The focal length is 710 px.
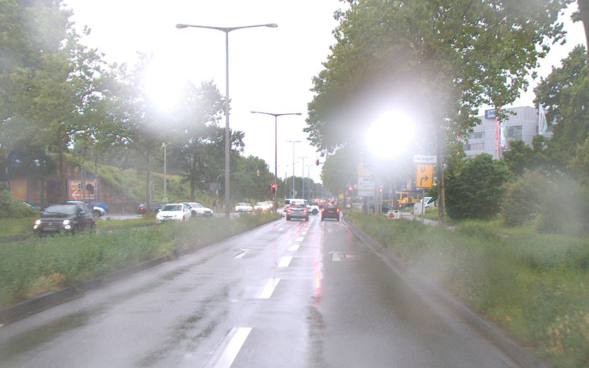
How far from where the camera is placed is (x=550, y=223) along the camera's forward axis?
34.5 m

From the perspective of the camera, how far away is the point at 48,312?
33.7 feet

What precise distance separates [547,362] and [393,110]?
16.8 metres

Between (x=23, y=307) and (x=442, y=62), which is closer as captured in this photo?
(x=23, y=307)

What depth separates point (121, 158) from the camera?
5854 cm

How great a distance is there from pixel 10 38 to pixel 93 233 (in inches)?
481

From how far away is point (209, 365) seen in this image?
682 centimetres

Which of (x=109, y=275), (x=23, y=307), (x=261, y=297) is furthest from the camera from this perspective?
(x=109, y=275)

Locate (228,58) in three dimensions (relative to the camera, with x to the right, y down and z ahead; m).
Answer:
(-3.39, -6.21, 37.48)

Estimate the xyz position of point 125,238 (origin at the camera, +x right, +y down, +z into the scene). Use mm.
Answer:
(-3848, 1187, 16585)

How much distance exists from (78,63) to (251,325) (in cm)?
3456

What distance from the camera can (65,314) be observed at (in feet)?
33.0

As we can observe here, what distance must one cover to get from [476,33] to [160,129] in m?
41.9

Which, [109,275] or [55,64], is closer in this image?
[109,275]

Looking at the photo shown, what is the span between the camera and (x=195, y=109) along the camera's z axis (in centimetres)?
5925

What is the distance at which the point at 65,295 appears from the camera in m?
11.3

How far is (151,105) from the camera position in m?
54.0

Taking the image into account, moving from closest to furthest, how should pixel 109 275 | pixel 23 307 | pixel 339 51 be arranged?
pixel 23 307 → pixel 109 275 → pixel 339 51

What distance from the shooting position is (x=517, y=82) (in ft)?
75.4

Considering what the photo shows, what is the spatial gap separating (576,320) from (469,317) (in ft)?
11.5

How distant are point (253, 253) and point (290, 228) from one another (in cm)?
3872

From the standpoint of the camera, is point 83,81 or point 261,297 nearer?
point 261,297

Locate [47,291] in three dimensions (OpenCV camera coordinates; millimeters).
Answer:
(-3728, 1553, 11058)
